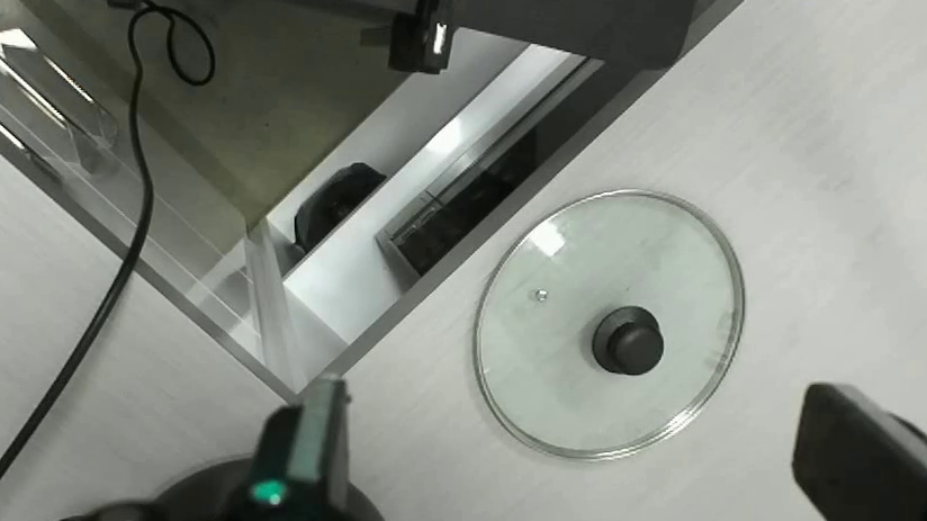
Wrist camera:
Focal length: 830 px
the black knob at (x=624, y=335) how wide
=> roughly 0.06 m
